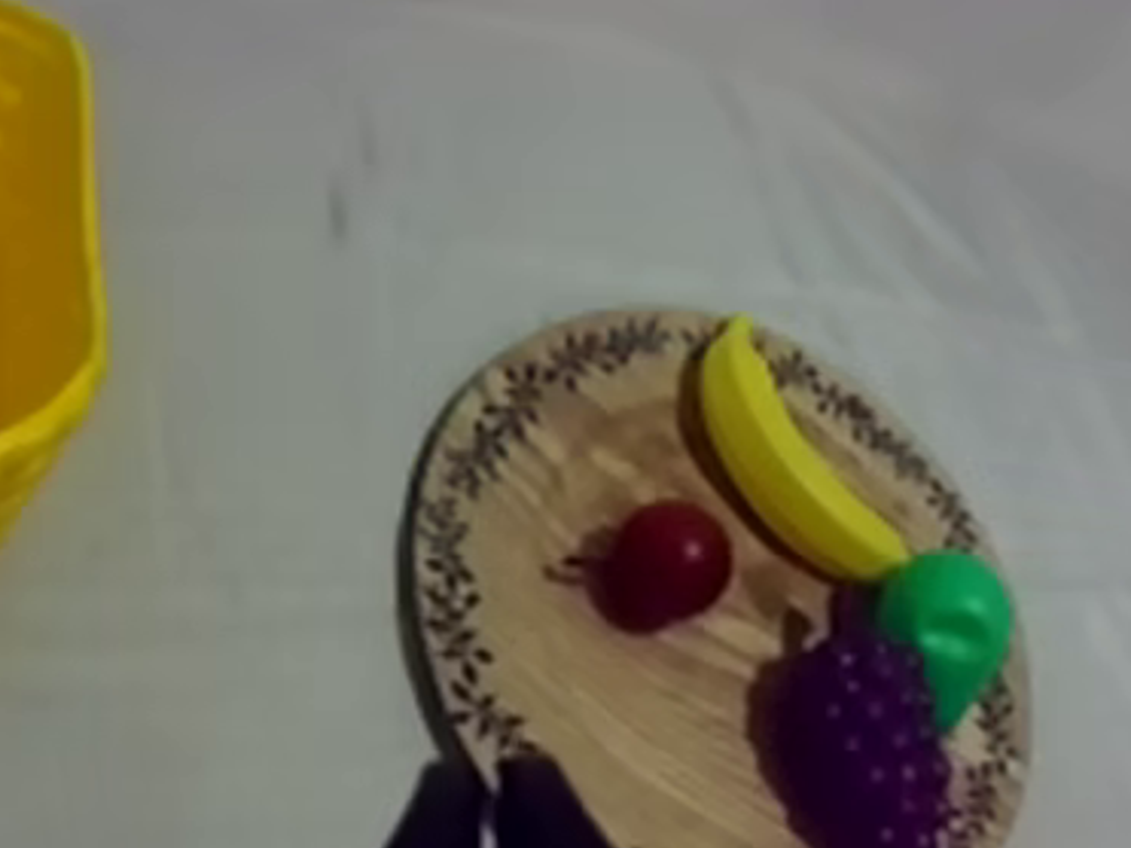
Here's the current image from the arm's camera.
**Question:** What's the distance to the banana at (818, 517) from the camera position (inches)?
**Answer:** approximately 20 in

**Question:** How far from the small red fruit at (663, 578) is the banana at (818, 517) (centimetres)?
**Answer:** approximately 10 cm

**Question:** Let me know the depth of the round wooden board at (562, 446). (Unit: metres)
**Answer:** approximately 0.52 m

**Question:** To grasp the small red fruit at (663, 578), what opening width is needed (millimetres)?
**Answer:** approximately 59 mm

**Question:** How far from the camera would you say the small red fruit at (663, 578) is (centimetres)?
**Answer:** approximately 47 cm

